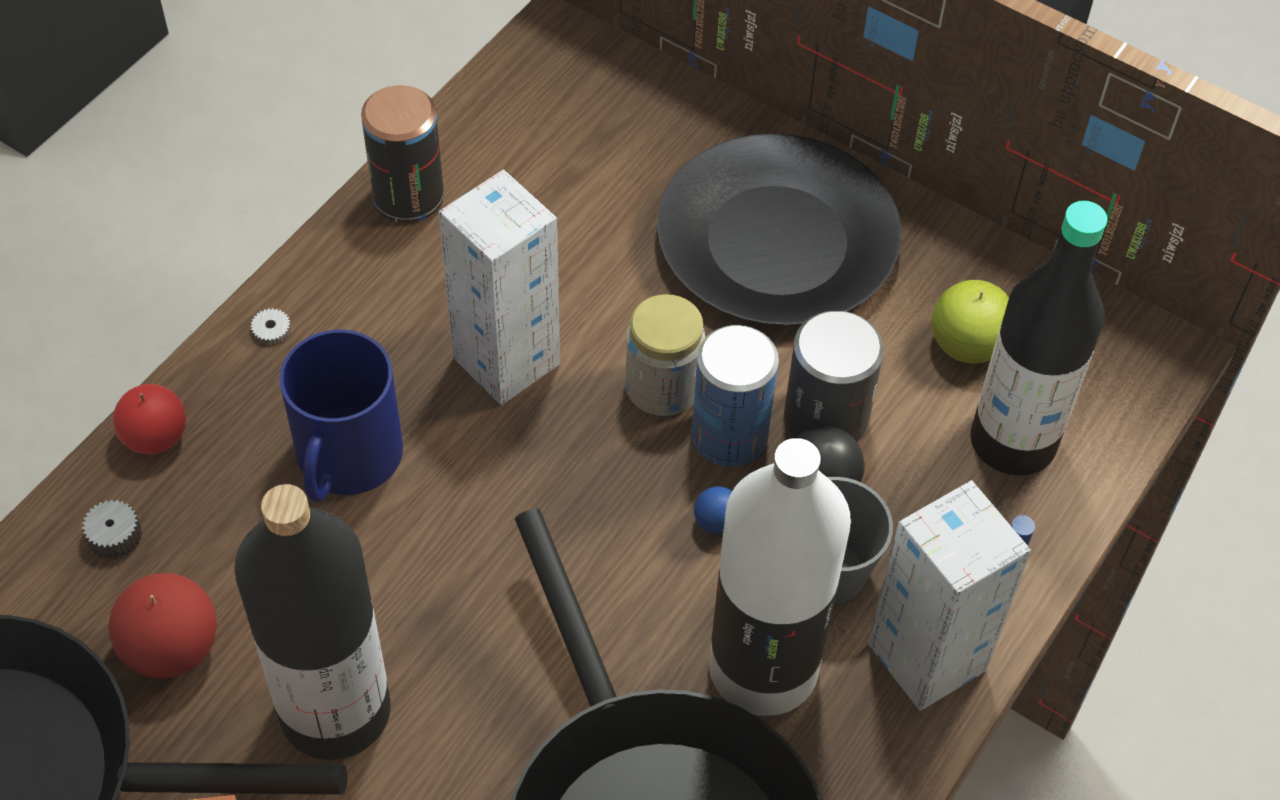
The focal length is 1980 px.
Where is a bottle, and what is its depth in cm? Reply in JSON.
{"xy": [1042, 352], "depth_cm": 154.9}
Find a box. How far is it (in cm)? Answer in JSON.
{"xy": [502, 285], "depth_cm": 159.0}
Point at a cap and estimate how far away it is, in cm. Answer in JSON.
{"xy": [1023, 527], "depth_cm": 163.9}
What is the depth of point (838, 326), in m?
1.643
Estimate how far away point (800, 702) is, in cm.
156.7
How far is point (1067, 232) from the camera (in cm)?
147.0
